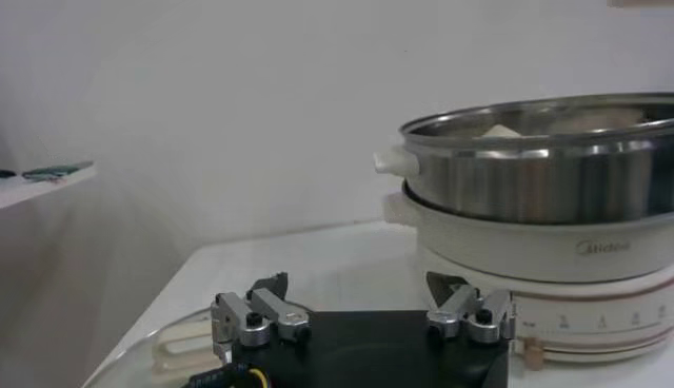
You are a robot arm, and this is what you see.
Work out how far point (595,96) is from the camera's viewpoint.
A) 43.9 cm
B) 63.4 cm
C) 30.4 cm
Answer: A
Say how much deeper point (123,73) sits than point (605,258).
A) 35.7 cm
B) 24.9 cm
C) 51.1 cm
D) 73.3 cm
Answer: A
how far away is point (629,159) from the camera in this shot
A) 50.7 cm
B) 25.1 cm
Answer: B
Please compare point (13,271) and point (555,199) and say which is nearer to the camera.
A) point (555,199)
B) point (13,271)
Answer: A
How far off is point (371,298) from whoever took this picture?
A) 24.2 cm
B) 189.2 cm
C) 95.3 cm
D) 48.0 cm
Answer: D
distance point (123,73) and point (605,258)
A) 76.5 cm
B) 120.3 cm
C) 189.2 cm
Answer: A
